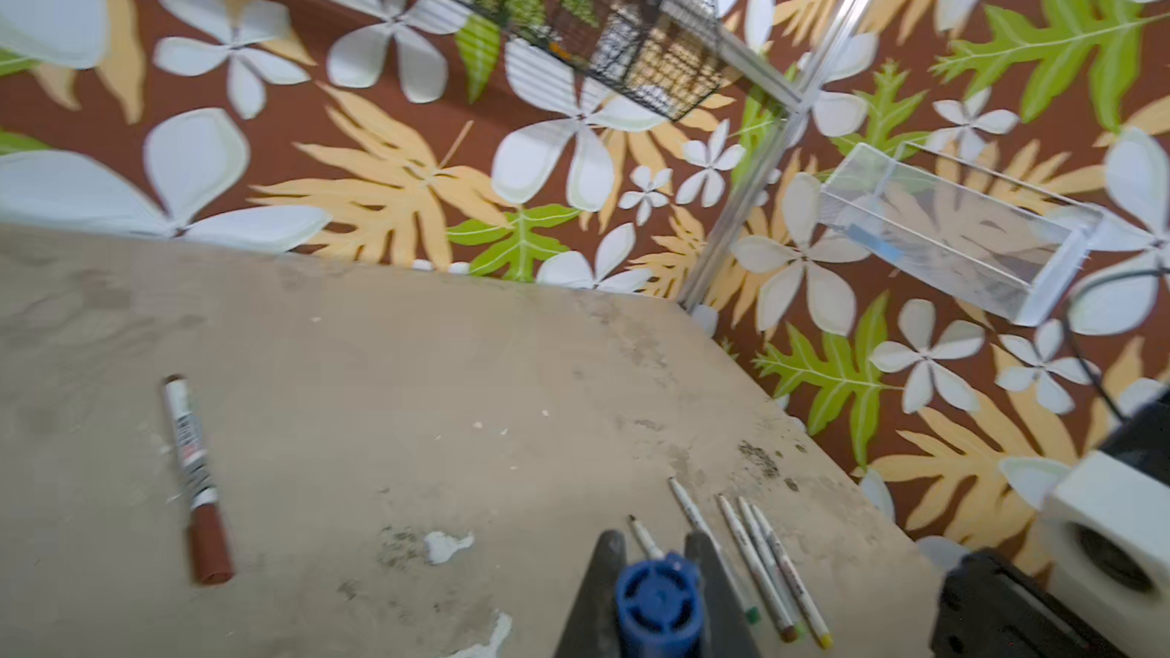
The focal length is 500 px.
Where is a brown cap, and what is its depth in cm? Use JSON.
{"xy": [204, 522], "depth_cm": 25.8}
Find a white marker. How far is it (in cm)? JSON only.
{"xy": [732, 519], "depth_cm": 47.5}
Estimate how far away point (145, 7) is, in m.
0.375
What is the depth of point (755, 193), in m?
0.905
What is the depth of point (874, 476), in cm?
73.0
